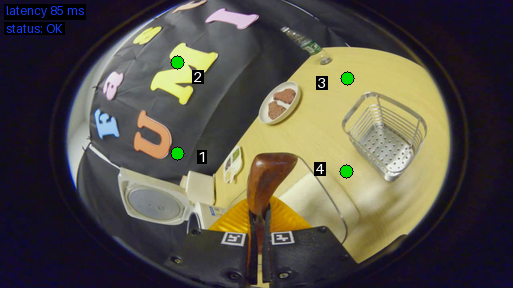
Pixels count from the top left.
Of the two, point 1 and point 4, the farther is point 1.
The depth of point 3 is 24.4 centimeters.
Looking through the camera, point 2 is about 44.4 centimeters away.
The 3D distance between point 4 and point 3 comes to 29.1 centimeters.
